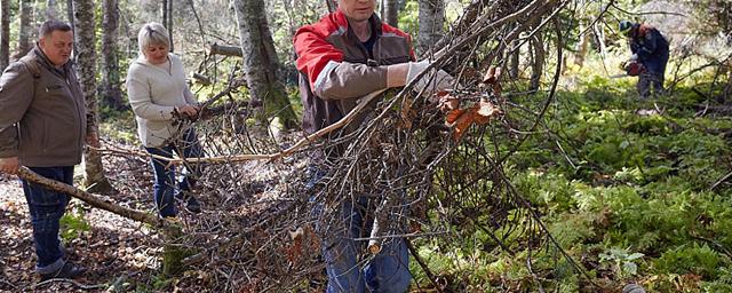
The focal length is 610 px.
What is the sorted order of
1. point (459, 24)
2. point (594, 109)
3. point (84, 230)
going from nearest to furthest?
point (459, 24) → point (84, 230) → point (594, 109)

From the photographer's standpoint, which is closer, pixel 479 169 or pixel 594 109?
pixel 479 169

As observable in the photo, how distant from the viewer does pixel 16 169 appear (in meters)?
4.62

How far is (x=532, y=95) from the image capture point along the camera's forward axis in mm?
3465

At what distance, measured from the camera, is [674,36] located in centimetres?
1656

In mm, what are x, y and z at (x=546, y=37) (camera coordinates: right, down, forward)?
(871, -528, 2938)

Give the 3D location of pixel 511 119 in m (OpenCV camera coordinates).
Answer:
(0.63, -0.12, 2.61)

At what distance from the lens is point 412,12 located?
16.6 m

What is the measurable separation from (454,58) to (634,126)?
735 cm

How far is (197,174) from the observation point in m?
2.99

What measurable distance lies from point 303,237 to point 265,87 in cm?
582

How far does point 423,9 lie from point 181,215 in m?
5.91

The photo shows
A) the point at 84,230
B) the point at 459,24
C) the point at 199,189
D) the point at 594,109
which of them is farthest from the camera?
the point at 594,109

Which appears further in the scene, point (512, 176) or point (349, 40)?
point (512, 176)

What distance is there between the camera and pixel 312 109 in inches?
120

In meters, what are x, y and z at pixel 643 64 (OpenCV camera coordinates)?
(5.51, -1.63, 12.08)

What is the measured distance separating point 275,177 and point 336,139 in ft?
1.53

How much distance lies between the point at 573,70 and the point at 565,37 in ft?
48.7

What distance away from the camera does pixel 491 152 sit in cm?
306

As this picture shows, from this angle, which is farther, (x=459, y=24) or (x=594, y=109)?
(x=594, y=109)

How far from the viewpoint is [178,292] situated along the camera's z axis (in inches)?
182

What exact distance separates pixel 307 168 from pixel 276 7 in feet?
54.1

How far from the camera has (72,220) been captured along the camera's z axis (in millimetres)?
6152
